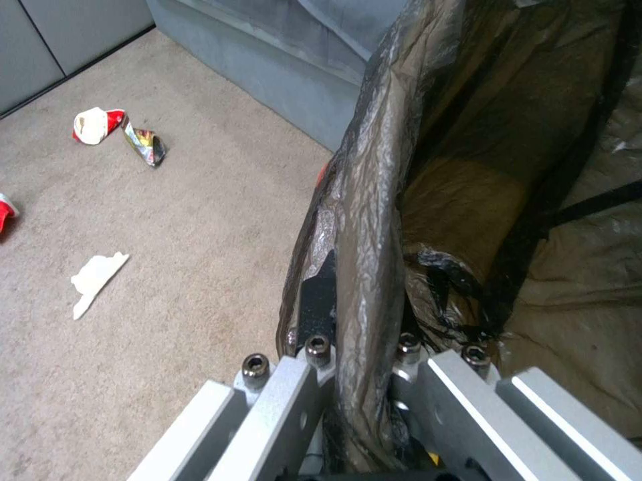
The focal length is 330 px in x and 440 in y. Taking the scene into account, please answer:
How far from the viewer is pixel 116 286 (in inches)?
27.32

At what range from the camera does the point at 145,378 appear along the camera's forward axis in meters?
0.57

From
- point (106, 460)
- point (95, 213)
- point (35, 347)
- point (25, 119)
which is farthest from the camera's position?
point (25, 119)

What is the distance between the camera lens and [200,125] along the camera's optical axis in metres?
0.97

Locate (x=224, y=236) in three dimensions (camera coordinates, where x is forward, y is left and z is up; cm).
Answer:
(72.6, 21.3, 1.2)

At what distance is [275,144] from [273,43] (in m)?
0.21

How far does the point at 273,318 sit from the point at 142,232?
392 mm

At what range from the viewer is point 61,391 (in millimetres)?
584

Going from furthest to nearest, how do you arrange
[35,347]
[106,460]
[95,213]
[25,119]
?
[25,119] > [95,213] > [35,347] > [106,460]

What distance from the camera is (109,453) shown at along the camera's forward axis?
1.697 ft

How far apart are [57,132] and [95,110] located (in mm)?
180

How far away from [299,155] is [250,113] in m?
0.24

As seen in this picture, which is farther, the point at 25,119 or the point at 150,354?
the point at 25,119

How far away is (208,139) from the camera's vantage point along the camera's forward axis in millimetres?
926

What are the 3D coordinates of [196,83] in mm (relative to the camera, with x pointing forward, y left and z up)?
(1103, 418, 408)

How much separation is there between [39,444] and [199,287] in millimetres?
316

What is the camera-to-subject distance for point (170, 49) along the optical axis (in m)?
1.28

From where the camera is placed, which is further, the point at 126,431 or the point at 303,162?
the point at 303,162

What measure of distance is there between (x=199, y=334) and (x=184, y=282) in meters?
0.11

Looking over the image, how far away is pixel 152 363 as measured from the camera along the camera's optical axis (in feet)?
1.93

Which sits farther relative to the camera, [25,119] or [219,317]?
[25,119]

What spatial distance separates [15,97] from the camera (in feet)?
3.94

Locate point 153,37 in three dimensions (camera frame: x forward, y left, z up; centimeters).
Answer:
(137.1, 70.6, 65.7)
